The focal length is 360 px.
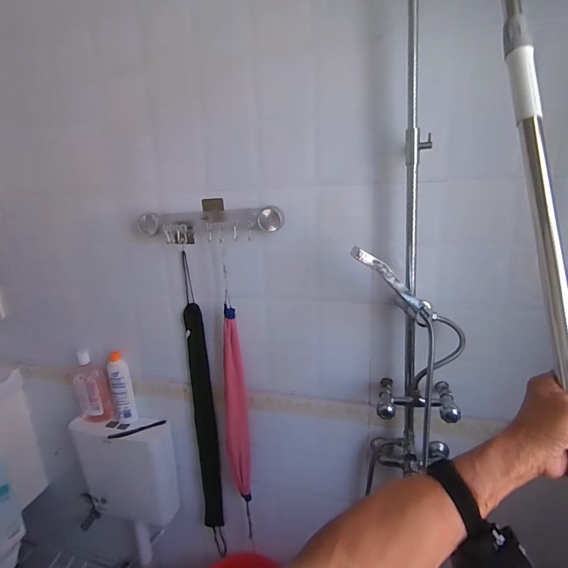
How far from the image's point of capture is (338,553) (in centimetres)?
33.4

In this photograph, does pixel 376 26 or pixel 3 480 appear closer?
pixel 376 26

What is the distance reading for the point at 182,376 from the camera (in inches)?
47.75

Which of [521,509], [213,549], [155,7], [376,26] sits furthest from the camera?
[213,549]

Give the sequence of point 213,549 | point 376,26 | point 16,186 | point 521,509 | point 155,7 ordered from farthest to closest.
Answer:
point 213,549
point 16,186
point 521,509
point 155,7
point 376,26

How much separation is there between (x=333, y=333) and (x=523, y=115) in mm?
668

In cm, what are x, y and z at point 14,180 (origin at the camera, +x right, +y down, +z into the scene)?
(-88.0, -33.8, 119.1)

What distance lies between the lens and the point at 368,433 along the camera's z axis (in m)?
1.03

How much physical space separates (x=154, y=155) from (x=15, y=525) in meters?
1.36

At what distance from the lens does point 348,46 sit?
0.83 m

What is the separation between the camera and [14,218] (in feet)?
4.06

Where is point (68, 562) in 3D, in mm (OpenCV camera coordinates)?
(-920, 1191, 1542)

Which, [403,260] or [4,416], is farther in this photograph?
[4,416]

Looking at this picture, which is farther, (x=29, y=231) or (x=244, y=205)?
(x=29, y=231)

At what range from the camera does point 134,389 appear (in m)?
1.21

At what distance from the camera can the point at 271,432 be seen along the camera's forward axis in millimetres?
1115

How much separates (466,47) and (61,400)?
1.72 m

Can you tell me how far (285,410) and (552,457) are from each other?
2.655ft

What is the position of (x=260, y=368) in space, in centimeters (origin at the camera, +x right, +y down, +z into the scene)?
(-6.9, 24.9, 106.3)

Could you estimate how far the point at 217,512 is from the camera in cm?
126.6

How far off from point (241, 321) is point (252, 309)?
4.9 centimetres

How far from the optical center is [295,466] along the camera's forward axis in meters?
1.12

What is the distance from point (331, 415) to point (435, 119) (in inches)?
32.20
